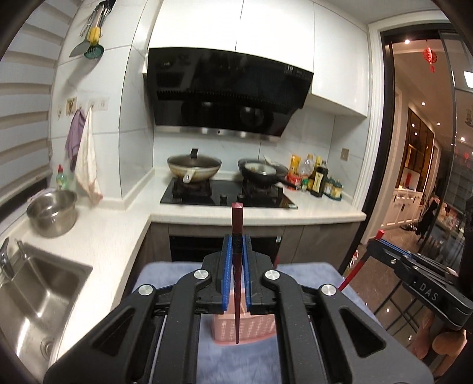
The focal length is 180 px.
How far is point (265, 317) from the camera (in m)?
0.295
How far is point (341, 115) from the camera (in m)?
1.260
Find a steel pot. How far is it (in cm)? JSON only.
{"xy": [201, 169], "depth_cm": 93.4}
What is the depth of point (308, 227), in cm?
95.6
